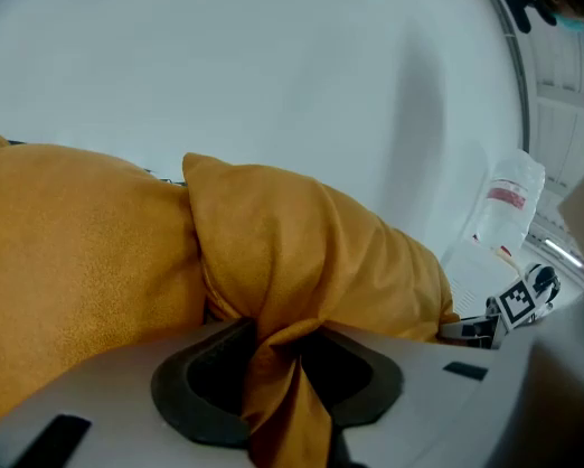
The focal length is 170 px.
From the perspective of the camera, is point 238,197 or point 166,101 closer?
point 238,197

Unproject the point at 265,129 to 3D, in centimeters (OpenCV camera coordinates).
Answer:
(-3.3, -13.7, 19.7)

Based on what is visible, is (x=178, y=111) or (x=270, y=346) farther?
(x=178, y=111)

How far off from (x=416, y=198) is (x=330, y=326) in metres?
0.432

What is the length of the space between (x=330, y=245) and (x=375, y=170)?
26.6 centimetres

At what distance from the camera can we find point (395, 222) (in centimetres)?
37.3

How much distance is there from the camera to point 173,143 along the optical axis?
16.3cm

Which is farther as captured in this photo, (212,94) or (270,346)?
(212,94)

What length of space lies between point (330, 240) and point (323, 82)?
0.241 metres

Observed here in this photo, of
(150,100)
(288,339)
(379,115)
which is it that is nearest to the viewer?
(288,339)

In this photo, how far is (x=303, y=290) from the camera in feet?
0.288

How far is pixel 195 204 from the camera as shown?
90 mm

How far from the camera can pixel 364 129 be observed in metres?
0.244

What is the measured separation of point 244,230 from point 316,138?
205 millimetres

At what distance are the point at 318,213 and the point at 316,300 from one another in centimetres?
5.0

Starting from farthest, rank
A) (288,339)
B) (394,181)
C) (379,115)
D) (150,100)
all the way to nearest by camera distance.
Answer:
(394,181) → (379,115) → (150,100) → (288,339)

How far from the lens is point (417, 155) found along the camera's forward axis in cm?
31.2

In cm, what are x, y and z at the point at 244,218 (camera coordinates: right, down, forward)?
(-2.6, -0.8, 8.8)

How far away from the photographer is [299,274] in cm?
8.5

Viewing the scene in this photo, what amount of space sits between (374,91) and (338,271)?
31.1 cm

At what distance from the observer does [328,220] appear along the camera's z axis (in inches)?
3.84

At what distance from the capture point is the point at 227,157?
0.643ft

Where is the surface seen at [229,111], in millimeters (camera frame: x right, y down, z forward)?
(-74, -152, 172)
